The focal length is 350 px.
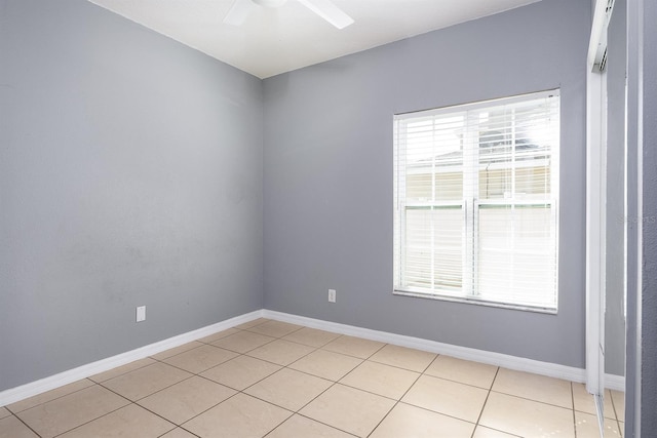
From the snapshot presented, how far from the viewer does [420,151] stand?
301 centimetres

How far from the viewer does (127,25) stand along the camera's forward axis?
2713mm

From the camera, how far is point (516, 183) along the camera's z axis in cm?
261

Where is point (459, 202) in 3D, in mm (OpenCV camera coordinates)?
(1067, -134, 2842)

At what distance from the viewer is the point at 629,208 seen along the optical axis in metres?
0.94

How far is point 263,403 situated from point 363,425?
2.07 ft

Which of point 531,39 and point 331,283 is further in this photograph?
point 331,283

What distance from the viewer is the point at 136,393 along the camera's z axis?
2.25m

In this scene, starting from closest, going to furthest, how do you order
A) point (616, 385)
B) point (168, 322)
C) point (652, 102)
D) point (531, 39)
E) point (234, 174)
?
point (652, 102) < point (616, 385) < point (531, 39) < point (168, 322) < point (234, 174)

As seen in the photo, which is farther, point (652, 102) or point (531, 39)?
point (531, 39)

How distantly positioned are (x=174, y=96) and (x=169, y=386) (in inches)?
91.8

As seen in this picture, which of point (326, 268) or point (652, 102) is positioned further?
point (326, 268)

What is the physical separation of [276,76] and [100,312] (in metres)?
2.83

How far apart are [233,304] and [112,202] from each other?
5.09 ft

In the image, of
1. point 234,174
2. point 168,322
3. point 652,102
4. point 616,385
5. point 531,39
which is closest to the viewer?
point 652,102

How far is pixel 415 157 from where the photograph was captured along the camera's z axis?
119 inches

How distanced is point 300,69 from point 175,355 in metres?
2.98

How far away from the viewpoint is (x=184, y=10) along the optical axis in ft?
8.59

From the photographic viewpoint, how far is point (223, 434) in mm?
1820

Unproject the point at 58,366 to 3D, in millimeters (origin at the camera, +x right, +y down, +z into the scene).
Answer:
(-1814, 991, 2338)

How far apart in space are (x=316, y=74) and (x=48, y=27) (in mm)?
2142

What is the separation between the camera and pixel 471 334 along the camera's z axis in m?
2.74

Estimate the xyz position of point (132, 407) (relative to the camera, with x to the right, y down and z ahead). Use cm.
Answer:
(-116, 112, 207)
